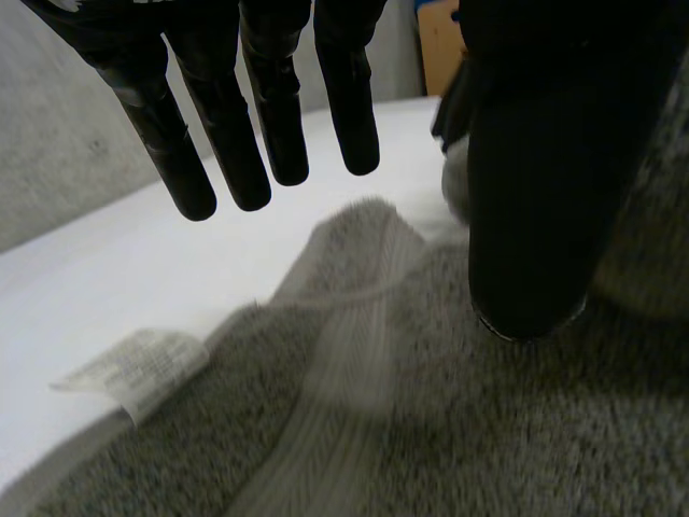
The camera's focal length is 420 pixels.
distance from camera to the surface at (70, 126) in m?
0.534 m.
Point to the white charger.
I don't see a white charger.
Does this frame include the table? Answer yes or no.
Yes.
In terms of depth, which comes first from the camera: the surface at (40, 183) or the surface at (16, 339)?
The surface at (16, 339).
